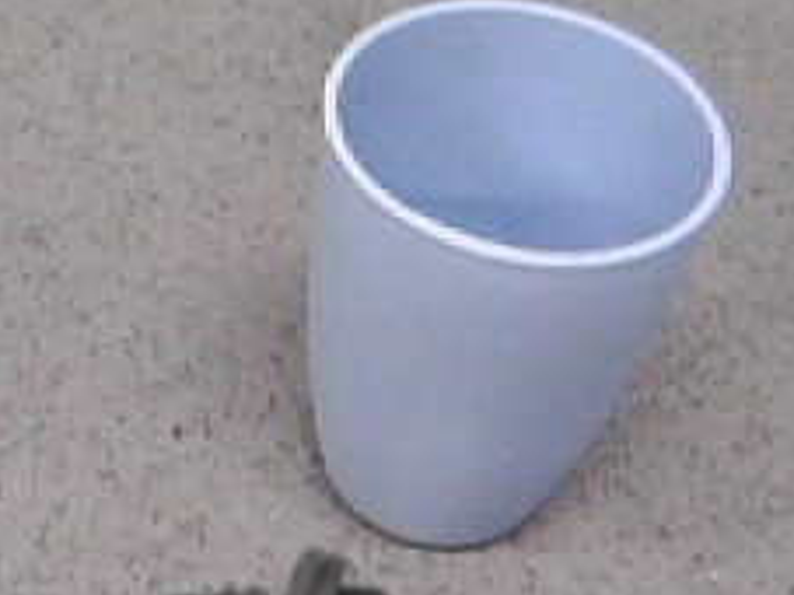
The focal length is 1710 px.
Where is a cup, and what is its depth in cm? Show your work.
Position in the image: (522, 176)
Opposite edges: (487, 540), (540, 3)
Size in pixels = √((540 − 487)² + (540 − 3)²) = 540 px
True size ≈ 11.7 cm
Depth = focal length × true size / size in pixels = 1710 × 11.7 / 540 = 37.0 cm
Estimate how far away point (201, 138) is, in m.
0.473
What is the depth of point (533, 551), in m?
0.387
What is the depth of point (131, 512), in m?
0.383
